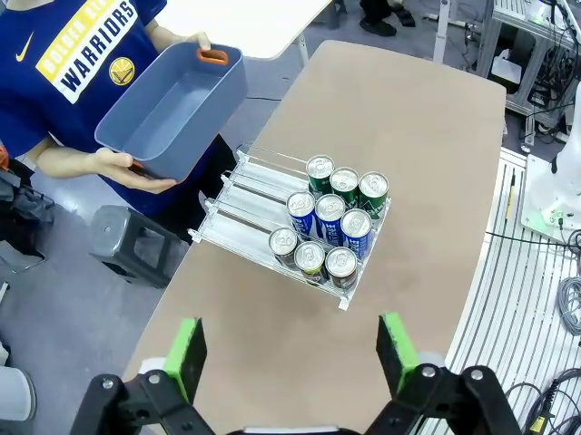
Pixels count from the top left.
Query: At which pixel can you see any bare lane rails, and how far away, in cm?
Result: (258, 182), 76cm
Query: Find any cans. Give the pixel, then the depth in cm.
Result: (331, 218), 54cm
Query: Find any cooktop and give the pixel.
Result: I can't spot any cooktop.
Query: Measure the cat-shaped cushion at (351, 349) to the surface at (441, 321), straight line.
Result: I'd need a view that shows the cat-shaped cushion, and this one doesn't.
